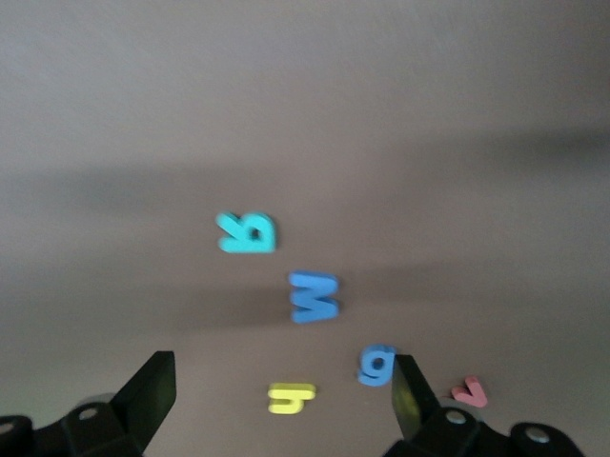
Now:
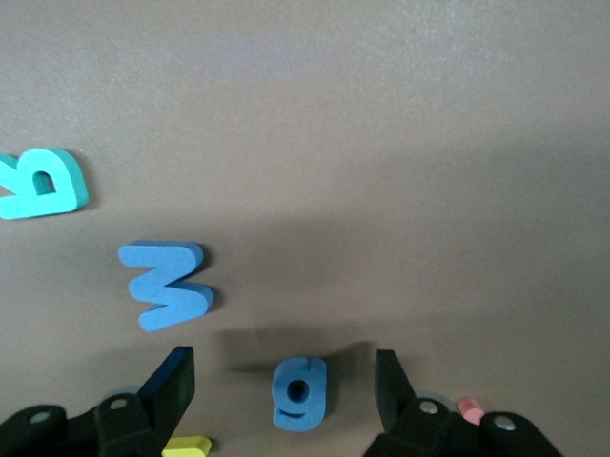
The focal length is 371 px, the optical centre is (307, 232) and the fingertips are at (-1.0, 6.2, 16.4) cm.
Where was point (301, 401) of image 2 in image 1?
[378, 369]
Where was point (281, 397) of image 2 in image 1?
[366, 366]
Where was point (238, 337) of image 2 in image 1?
[348, 330]
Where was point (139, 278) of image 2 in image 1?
[300, 293]
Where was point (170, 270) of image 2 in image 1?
[319, 291]
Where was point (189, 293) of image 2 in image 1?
[327, 304]
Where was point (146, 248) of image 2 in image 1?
[307, 277]
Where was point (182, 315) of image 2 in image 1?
[320, 316]
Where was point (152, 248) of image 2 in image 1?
[311, 277]
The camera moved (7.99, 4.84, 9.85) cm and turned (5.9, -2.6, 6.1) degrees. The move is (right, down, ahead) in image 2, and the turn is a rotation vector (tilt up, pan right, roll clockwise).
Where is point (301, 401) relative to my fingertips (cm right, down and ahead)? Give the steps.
Match in image 1: (378, 369)
Lens distortion: small
With the camera's turn undone = (378, 369) rotated by (-5.9, 2.6, -6.1) degrees = (416, 406)
Parallax in x = 416 - 301 = 115 px
Pixels from centre = 416 - 307 = 109 px
Depth = (focal length * move right - pixels from centre * move ahead) / parallax = (371 * 7.99 - 109 * 9.85) / 115 = (2964.29 - 1073.65) / 115 = 1890.64 / 115 = 16.4 cm
Right of the camera = (x - centre x) * depth / focal length = (301 - 307) * 16.4 / 371 = -0.3 cm
Down from the camera = (y - centre y) * depth / focal length = (401 - 232) * 16.4 / 371 = 7.5 cm
Offset = (right, down, depth) - fingertips = (-0.3, 7.5, 16.4) - (-1.0, 6.2, 16.4) = (0.7, 1.3, 0.0) cm
Between the fingers? maybe
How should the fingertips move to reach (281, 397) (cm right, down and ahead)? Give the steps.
Match in image 1: (366, 366)
Lens distortion: small
With the camera's turn undone = (366, 366) rotated by (-5.9, 2.6, -6.1) degrees = (403, 404)
Parallax in x = 403 - 281 = 122 px
Pixels from centre = 403 - 307 = 96 px
Depth = (focal length * move right - pixels from centre * move ahead) / parallax = (371 * 7.99 - 96 * 9.85) / 122 = (2964.29 - 945.6) / 122 = 2018.69 / 122 = 16.5 cm
Right of the camera = (x - centre x) * depth / focal length = (281 - 307) * 16.5 / 371 = -1.2 cm
Down from the camera = (y - centre y) * depth / focal length = (397 - 232) * 16.5 / 371 = 7.3 cm
Offset = (right, down, depth) - fingertips = (-1.2, 7.3, 16.5) - (-1.0, 6.2, 16.4) = (-0.2, 1.1, 0.1) cm
Between the fingers? maybe
